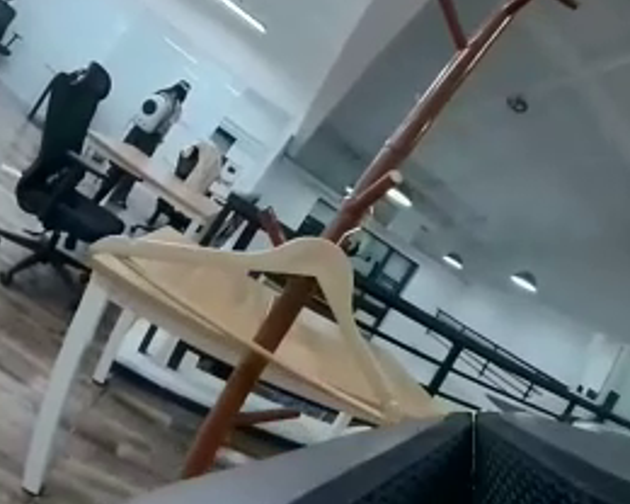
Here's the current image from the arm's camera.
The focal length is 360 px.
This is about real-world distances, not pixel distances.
1. Measure the spot at pixel column 490, row 241 to the spot at pixel column 476, row 277, straight line. Don't use digits.
Sixty-three centimetres.
2. Where along the depth axis is the spot at pixel column 408, row 272, counting from the camera? Don't use digits.
Five hundred forty-one centimetres.
3. Give the depth of the spot at pixel column 391, row 226 relative to the camera. Don't use digits.
Five hundred sixty-one centimetres.
4. Give an estimate of the distance between the spot at pixel column 420, row 401 and the rack at column 384, row 180. Don't use digits.
One hundred fifteen centimetres.
5. is the rack at column 384, row 180 closer than 30 centimetres to the camera
Answer yes or no.
No.
6. Estimate the camera's range to the spot at pixel column 219, row 18. Don't use digits.
Five hundred fifty-three centimetres.
7. What's the front-to-back distance from the spot at pixel column 420, row 401 to the spot at pixel column 357, row 25, relative to the camera? Don't use digits.
Sixty-two centimetres.
